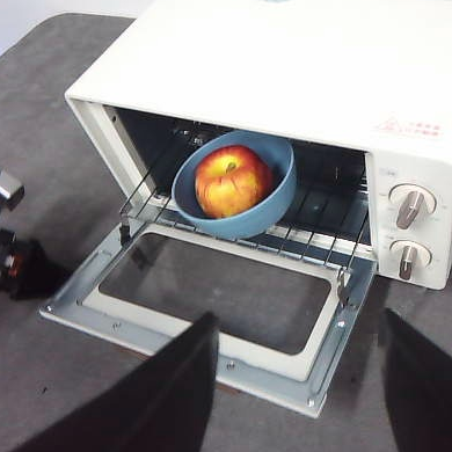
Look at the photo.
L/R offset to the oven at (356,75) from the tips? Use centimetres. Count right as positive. 5.1
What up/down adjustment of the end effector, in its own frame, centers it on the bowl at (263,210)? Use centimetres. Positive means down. 9.4
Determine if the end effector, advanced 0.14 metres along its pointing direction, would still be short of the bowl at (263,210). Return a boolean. true
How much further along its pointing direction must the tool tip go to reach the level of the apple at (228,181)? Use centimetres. 33.2
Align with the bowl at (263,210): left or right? left
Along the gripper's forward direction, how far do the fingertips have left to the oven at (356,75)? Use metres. 0.340
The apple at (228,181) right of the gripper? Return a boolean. false
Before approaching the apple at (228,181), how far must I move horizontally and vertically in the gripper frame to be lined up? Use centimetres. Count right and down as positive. [-5.9, 7.7]
